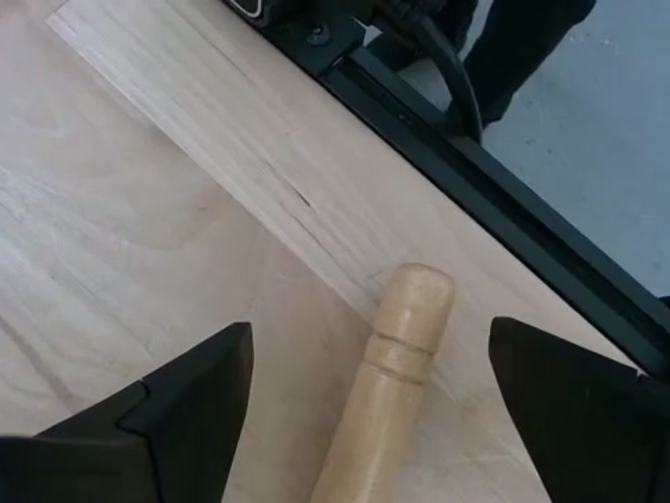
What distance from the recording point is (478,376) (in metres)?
0.121

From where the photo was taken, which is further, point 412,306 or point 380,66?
point 380,66

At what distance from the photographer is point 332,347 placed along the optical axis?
4.73 inches

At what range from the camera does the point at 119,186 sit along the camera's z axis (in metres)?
0.126

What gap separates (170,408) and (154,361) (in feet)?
0.189

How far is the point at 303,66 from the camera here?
0.448 ft

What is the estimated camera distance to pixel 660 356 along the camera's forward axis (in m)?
0.126

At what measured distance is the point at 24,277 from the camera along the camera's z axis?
11.9 cm

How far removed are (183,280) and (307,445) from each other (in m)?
0.054

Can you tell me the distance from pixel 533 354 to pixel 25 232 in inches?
5.14

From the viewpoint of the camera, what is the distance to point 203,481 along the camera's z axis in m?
0.075

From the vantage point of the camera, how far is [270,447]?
4.47 inches

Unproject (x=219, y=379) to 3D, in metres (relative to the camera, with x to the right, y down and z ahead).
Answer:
(-0.021, 0.023, 0.082)

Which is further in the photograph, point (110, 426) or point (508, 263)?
point (508, 263)

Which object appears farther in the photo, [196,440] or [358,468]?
[358,468]

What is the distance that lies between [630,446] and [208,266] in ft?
0.326

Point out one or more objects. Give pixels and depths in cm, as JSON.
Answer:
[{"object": "wooden handle", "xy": [385, 384], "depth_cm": 10.8}]

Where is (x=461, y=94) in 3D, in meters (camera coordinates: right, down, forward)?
(0.036, -0.045, 0.130)
